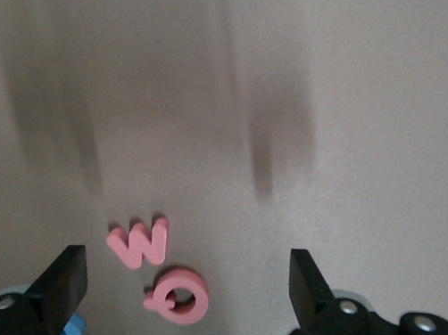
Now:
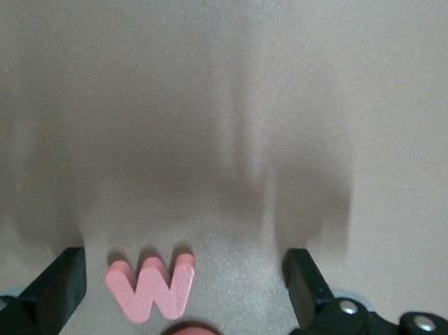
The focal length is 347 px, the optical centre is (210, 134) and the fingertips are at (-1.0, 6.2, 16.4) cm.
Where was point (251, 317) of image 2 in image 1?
[219, 251]
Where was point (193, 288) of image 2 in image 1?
[170, 239]
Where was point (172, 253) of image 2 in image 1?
[152, 219]
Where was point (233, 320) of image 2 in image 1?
[205, 257]
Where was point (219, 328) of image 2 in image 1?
[194, 267]
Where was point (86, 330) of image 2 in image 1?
[98, 278]
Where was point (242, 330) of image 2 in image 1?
[212, 264]
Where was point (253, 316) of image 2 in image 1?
[221, 250]
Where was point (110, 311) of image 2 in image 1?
[116, 263]
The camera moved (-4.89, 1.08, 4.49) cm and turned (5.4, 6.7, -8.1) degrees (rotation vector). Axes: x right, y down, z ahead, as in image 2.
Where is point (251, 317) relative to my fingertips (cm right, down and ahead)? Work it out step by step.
Match in image 1: (219, 251)
Lens distortion: small
Corrected for the turn = (219, 251) rotated by (-5.4, -6.7, 8.1) degrees = (158, 287)
Disparity in x = 158 − 251 = -93 px
Pixels from centre = 158 − 210 = -52 px
Depth = (focal length × move right − pixels from centre × move ahead) ÷ disparity = (347 × (-4.89) − (-52) × 4.49) ÷ (-93) = (-1696.83 − (-233.48)) ÷ (-93) = -1463.35 ÷ (-93) = 15.7 cm
Right of the camera = (x − centre x) × depth ÷ focal length = (251 − 210) × 15.7 ÷ 347 = 1.9 cm
Down from the camera = (y − centre y) × depth ÷ focal length = (317 − 134) × 15.7 ÷ 347 = 8.3 cm
Offset = (right, down, depth) − fingertips = (1.9, 8.3, 15.7) − (-1.0, 6.2, 16.4) = (2.9, 2.1, -0.7) cm
Would the fingertips close on that exact spot? no
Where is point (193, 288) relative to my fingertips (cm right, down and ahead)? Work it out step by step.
Match in image 1: (170, 239)
Lens distortion: small
Corrected for the turn = (170, 239) rotated by (-5.4, -6.7, 8.1) degrees = (108, 269)
Disparity in x = 108 − 193 = -85 px
Pixels from centre = 108 − 210 = -102 px
Depth = (focal length × move right − pixels from centre × move ahead) ÷ disparity = (347 × (-4.89) − (-102) × 4.49) ÷ (-85) = (-1696.83 − (-457.98)) ÷ (-85) = -1238.85 ÷ (-85) = 14.6 cm
Right of the camera = (x − centre x) × depth ÷ focal length = (193 − 210) × 14.6 ÷ 347 = -0.7 cm
Down from the camera = (y − centre y) × depth ÷ focal length = (288 − 134) × 14.6 ÷ 347 = 6.5 cm
Offset = (right, down, depth) − fingertips = (-0.7, 6.5, 14.6) − (-1.0, 6.2, 16.4) = (0.3, 0.3, -1.8) cm
Would the fingertips close on that exact spot? yes
